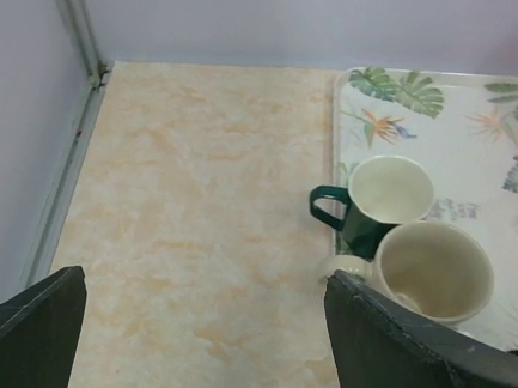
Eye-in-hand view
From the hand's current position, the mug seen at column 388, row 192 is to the right.
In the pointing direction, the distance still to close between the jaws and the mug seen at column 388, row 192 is 24.5 centimeters.
